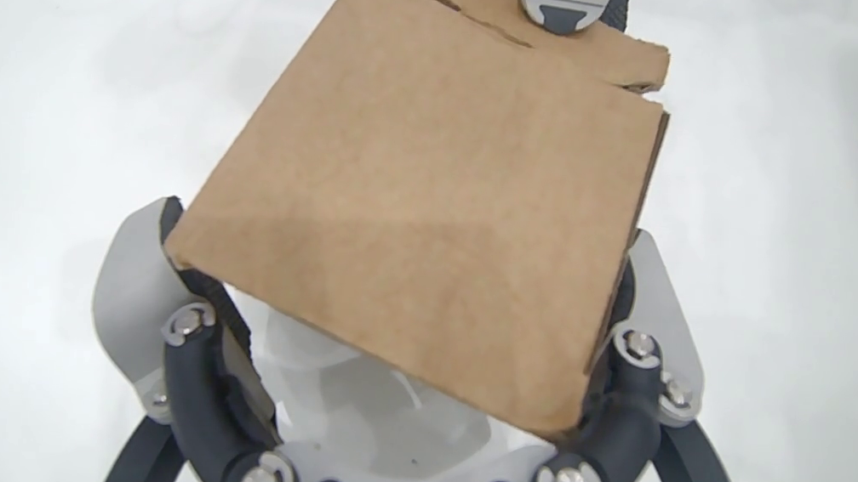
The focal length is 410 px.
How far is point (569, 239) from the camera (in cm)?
8.6
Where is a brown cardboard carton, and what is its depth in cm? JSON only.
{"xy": [446, 182], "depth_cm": 8.2}
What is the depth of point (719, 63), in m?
0.213
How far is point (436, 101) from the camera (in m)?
0.092
